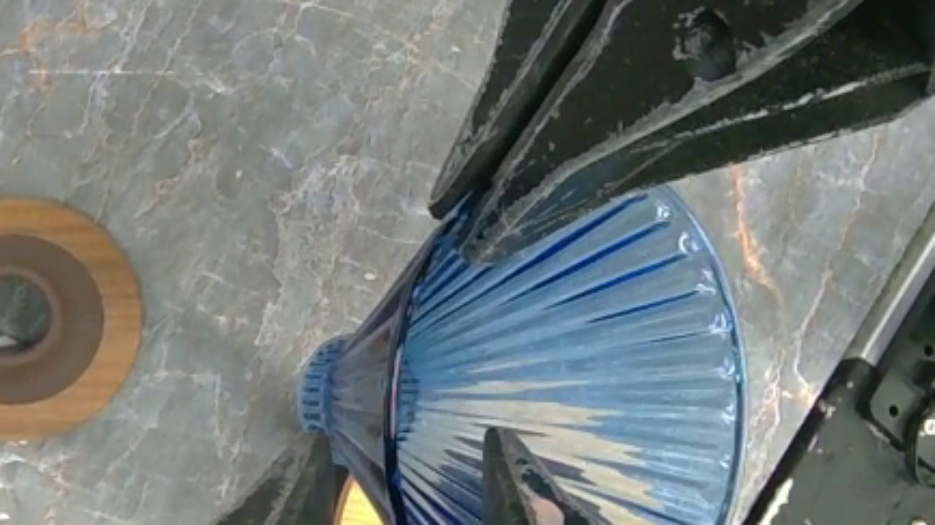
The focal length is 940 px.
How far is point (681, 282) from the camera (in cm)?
18.9
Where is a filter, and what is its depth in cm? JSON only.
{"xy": [569, 345], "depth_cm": 19.3}
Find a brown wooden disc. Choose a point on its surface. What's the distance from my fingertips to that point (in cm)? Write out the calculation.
Where the fingertips would meet: at (403, 448), depth: about 14.9 cm
Brown wooden disc: at (9, 394), depth: about 37.3 cm
Ahead = object depth - fingertip depth = 37.3 - 14.9 = 22.4 cm
Right of the fingertips: about -16.1 cm
Down from the fingertips: about 0.7 cm
Distance = sqrt(ahead^2 + right^2 + down^2) = sqrt(22.4^2 + (-16.1)^2 + 0.7^2) = 27.6 cm
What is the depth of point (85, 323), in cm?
38.2
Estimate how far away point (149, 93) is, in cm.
41.0
